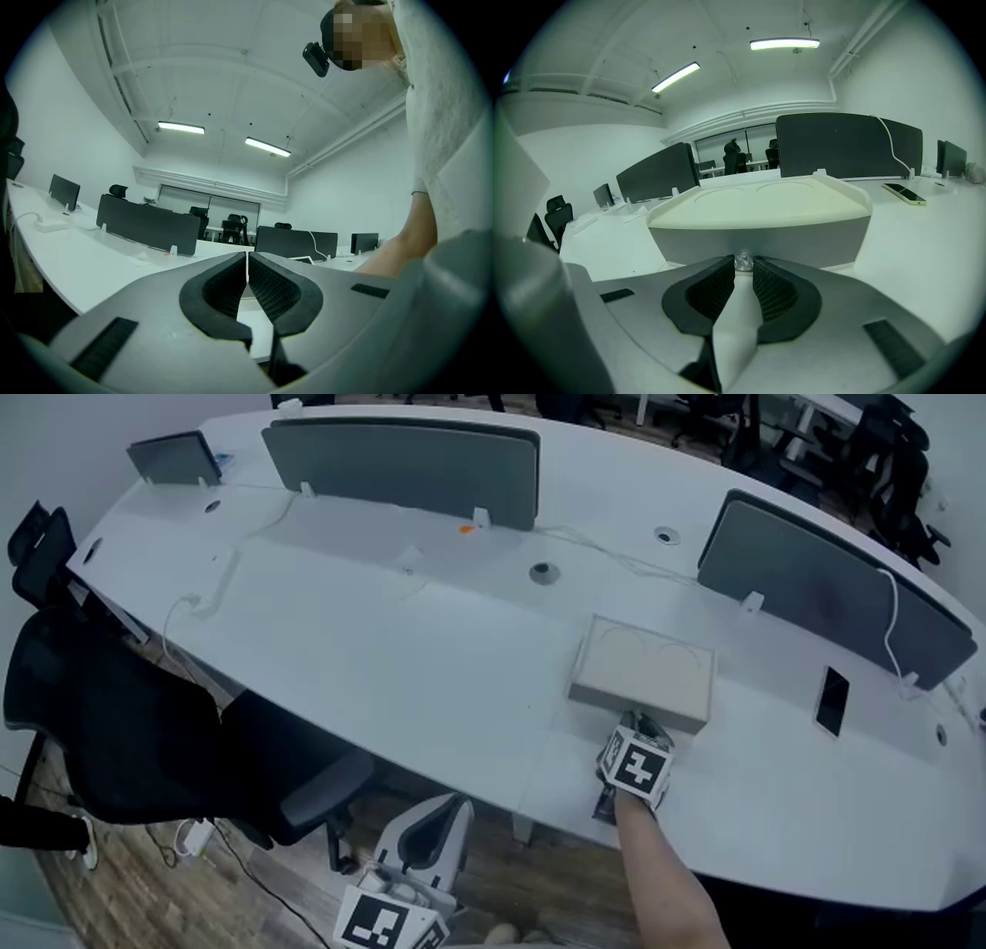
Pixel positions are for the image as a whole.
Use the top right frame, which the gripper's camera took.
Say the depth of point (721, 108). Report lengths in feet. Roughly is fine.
9 feet
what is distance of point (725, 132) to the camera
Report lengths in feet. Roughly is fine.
11 feet
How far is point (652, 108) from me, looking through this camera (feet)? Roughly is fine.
9 feet
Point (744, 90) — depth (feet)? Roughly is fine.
8 feet
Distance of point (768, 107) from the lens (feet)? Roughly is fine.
8 feet
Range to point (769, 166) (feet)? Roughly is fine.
8 feet
